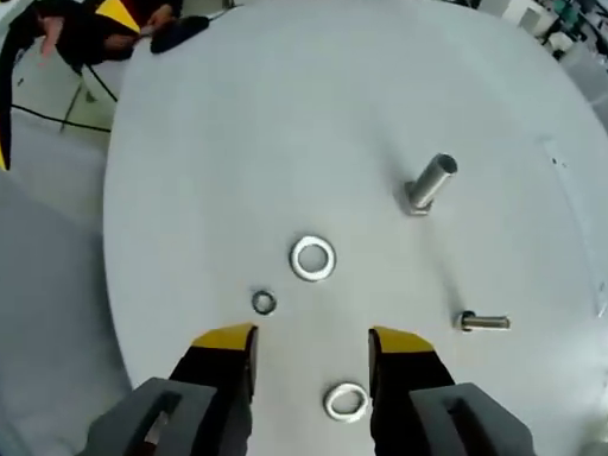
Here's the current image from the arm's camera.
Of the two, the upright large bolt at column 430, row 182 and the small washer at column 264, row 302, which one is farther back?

the small washer

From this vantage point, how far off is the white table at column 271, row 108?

0.241 meters

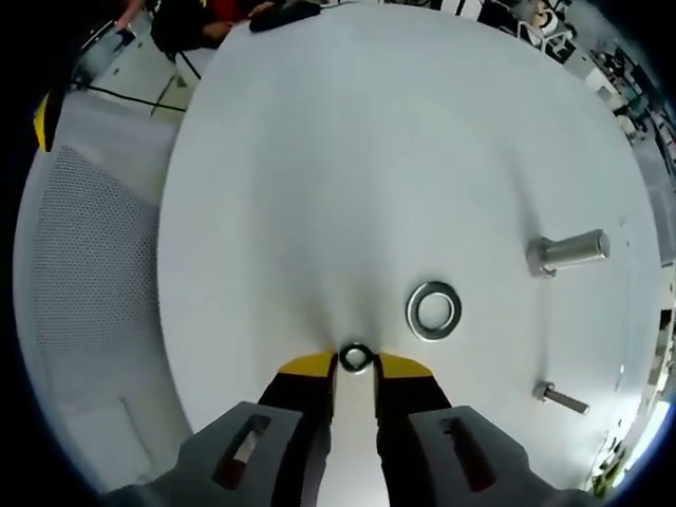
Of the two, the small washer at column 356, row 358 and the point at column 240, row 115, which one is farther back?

the point at column 240, row 115

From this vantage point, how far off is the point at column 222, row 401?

0.121 meters

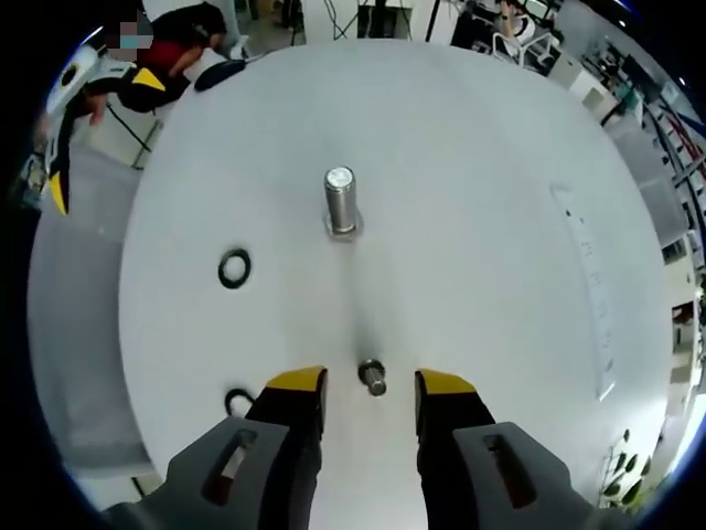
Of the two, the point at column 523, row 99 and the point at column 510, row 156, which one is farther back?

the point at column 523, row 99

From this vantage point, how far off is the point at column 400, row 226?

0.198 meters

